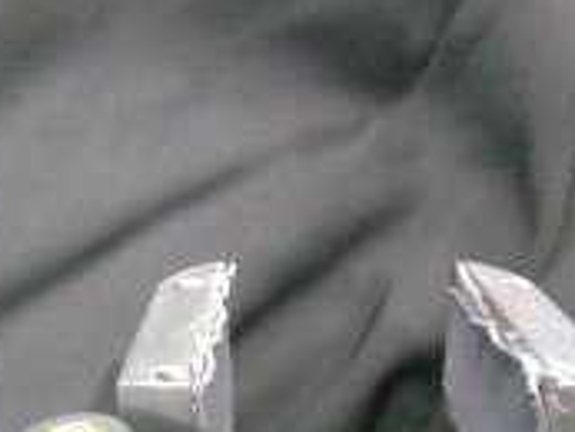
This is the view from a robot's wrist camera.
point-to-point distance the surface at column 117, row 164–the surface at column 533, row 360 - 14.7 centimetres
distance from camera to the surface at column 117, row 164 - 20.1 centimetres
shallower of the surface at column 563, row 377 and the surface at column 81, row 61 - the surface at column 563, row 377
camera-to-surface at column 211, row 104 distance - 21.7 centimetres
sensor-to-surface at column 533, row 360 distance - 7.7 centimetres
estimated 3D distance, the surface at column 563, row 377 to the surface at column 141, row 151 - 15.3 centimetres
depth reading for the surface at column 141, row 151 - 20.5 centimetres
